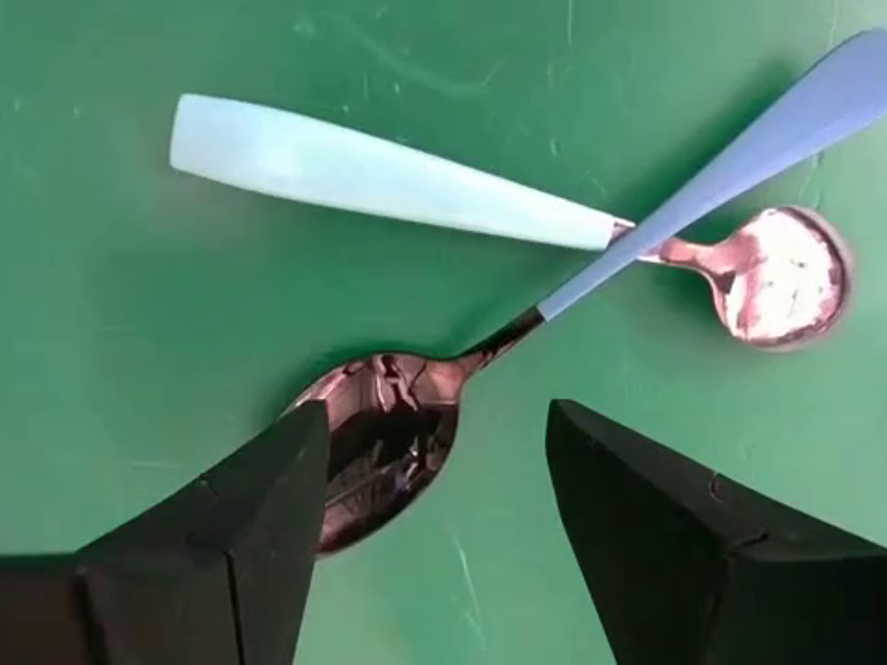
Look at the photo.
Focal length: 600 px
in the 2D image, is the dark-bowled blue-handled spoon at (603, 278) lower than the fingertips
no
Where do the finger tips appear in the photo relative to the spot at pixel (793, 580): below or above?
above
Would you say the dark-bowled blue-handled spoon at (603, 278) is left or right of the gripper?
right
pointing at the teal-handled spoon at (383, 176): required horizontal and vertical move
1.4 centimeters left; 3.9 centimeters up
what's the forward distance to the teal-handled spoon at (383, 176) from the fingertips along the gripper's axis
4.9 centimeters
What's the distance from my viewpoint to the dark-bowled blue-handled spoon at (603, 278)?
15.5 centimeters
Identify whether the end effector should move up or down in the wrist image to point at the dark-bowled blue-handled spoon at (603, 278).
up
